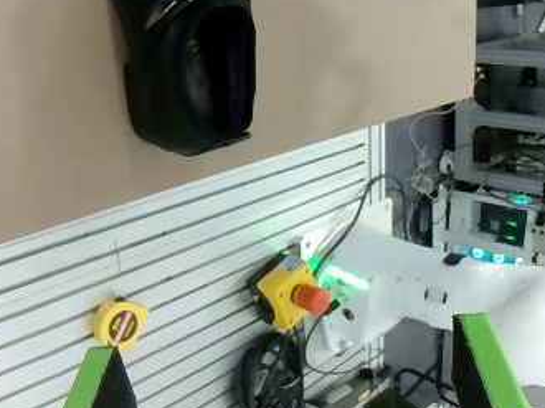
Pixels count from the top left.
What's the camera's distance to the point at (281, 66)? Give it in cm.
61.0 cm
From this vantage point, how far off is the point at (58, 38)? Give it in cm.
42.8 cm
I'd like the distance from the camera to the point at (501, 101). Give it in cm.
273.5 cm
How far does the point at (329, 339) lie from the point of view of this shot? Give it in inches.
38.2 in
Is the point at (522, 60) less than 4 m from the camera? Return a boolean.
true
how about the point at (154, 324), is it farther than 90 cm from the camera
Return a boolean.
false
